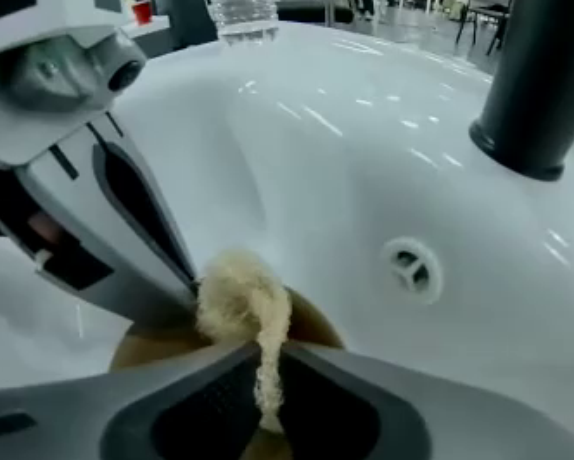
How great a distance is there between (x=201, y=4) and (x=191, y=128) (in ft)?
8.03

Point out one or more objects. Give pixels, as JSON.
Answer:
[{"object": "beige scrubber", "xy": [239, 296]}]

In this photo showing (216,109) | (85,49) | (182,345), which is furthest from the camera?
(216,109)

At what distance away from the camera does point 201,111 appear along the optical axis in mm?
188

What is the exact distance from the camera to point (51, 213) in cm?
5.7

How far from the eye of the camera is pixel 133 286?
8.8 cm

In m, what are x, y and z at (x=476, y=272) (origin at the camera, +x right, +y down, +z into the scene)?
(0.064, 0.015, 0.078)

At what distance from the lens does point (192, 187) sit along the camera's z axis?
0.648 feet

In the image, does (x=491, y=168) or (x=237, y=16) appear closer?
(x=491, y=168)

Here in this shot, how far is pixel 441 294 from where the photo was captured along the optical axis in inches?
3.43

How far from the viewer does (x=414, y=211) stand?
0.314 feet

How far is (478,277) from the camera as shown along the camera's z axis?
0.255ft

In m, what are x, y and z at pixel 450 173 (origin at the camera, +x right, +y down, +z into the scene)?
(0.064, -0.021, 0.092)

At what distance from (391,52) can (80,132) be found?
0.19 meters

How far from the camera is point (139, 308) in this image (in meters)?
0.10

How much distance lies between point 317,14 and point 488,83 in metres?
0.92

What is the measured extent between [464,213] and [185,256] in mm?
130
